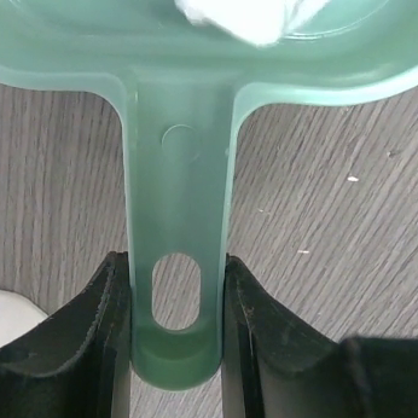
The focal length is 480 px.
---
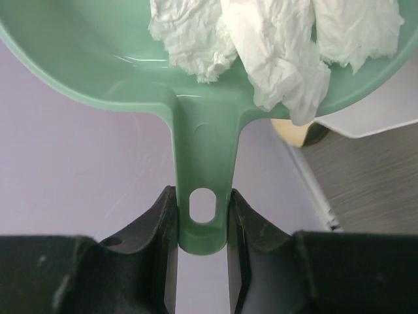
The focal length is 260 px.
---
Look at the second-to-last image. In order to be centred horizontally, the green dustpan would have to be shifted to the right.
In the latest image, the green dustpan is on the left.
